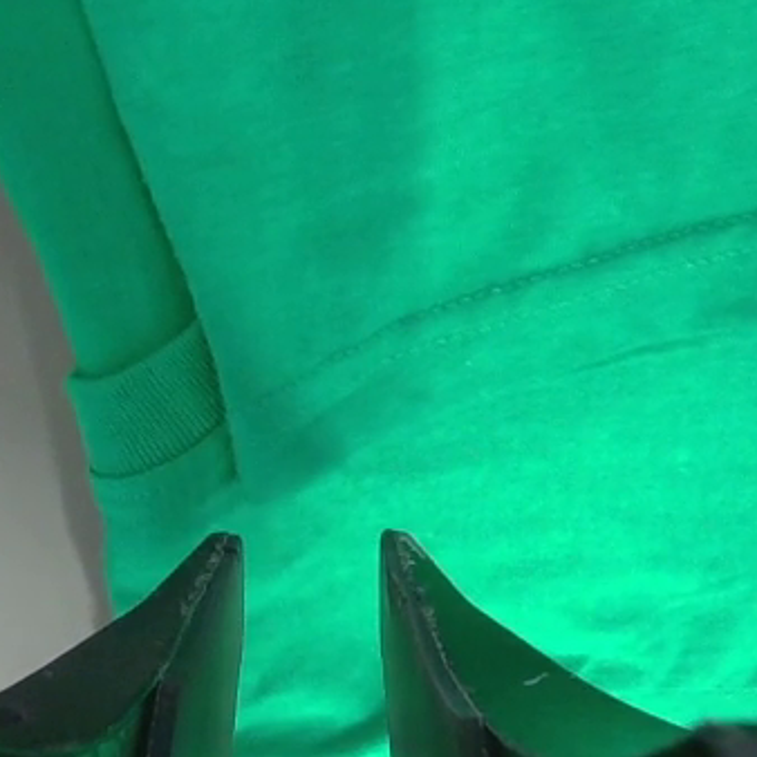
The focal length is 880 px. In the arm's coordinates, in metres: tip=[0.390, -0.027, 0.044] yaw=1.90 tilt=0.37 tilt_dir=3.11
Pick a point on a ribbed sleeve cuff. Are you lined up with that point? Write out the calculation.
Ribbed sleeve cuff: pixel (144, 406)
Where the gripper would land: (294, 483)
Gap right in the picture ≈ -0.026 m
Gap up in the picture ≈ 0.020 m
Picture right, in the arm's axes = (cos(yaw), sin(yaw)) = (cos(1.90), sin(1.90)) = (-0.323, 0.946)
Picture up, in the arm's axes = (-sin(yaw), cos(yaw)) = (-0.946, -0.323)
Move = gap right × picture right + gap up × picture up = -0.026 × (-0.323, 0.946) + 0.020 × (-0.946, -0.323) = (-0.011, -0.031) m
Goal = tip + move = (0.390, -0.027) + (-0.011, -0.031) = (0.379, -0.058) m
Length of the move = √((-0.011)² + (-0.031)²) = 0.033 m
Lined up (within 0.02 m)? 0.033 ≥ 0.02, so no
